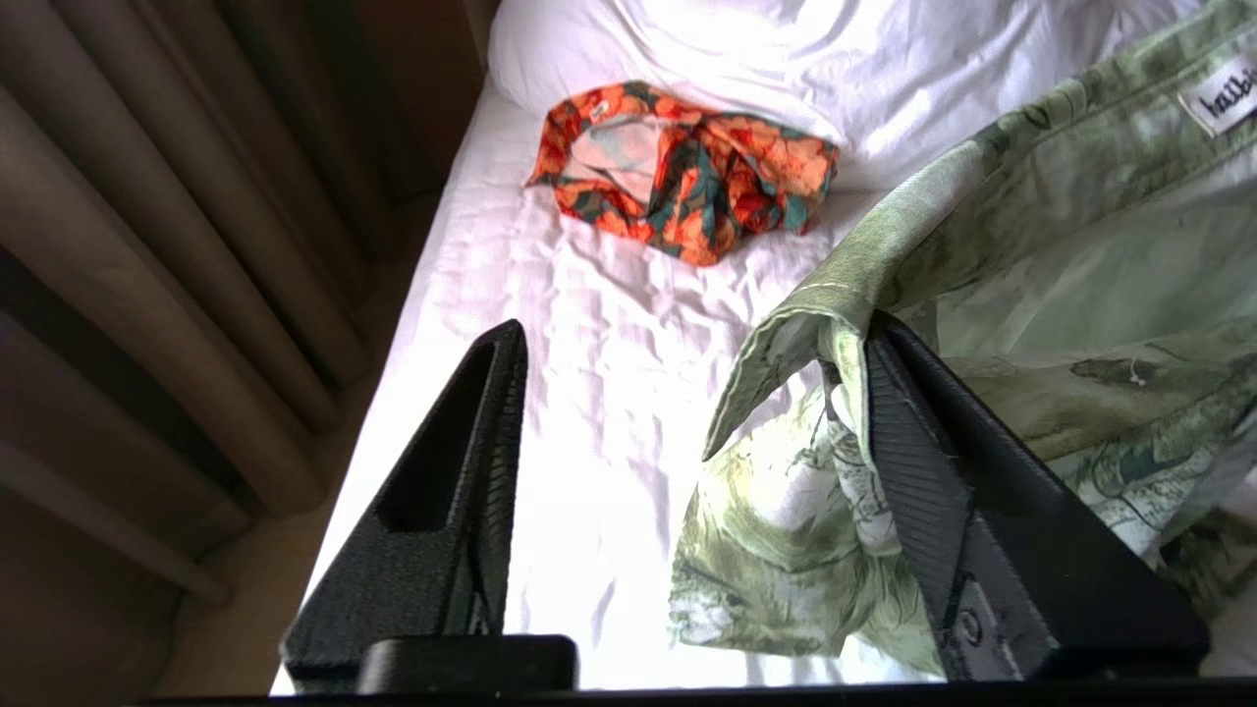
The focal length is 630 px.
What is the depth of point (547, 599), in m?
0.555
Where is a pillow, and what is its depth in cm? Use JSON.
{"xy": [892, 75], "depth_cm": 79.7}
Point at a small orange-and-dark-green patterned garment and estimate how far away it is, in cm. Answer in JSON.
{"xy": [683, 175], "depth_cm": 82.1}
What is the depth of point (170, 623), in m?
1.175
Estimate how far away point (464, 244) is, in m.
0.922
